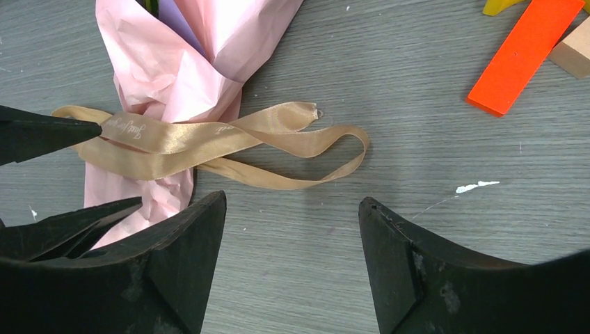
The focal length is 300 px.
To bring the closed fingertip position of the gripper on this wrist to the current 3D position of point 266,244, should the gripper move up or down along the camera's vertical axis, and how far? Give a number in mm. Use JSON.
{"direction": "down", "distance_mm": 50}

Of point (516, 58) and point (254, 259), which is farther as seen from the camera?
point (254, 259)

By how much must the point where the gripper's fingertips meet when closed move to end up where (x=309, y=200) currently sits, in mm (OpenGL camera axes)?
(14, -10, -100)

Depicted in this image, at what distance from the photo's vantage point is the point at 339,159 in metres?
0.241

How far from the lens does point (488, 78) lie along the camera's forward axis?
191mm

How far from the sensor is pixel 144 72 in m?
0.231

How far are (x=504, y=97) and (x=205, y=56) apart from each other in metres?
0.194

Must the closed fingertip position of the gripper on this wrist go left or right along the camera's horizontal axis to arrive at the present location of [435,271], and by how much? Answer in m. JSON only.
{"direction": "right", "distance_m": 0.035}

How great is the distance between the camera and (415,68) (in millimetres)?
220

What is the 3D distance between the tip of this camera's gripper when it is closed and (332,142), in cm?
10.0

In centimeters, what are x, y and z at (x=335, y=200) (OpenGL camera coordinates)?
(3.1, -2.6, -24.2)

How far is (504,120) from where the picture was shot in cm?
20.0

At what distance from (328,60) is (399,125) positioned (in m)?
0.078

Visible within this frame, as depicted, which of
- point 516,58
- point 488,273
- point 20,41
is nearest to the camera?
point 488,273

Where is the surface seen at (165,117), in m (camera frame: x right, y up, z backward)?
(-0.096, 0.037, -0.219)

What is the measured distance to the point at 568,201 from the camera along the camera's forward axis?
18.8 cm

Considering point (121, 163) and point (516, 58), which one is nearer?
point (516, 58)

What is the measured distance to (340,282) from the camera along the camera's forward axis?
0.240 m

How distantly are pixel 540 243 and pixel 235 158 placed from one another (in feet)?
0.777

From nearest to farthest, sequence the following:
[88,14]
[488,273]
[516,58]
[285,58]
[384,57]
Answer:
[488,273] < [516,58] < [384,57] < [285,58] < [88,14]

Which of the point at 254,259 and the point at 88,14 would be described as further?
the point at 88,14

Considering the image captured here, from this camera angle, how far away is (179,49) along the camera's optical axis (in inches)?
8.09

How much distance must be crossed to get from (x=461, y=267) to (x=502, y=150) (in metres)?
0.177

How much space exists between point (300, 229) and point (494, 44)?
0.195 meters

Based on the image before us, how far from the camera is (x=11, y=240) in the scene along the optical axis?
0.147 meters

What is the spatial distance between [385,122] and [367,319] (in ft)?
0.501

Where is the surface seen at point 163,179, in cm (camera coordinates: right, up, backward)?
(-11.3, -0.9, -25.6)
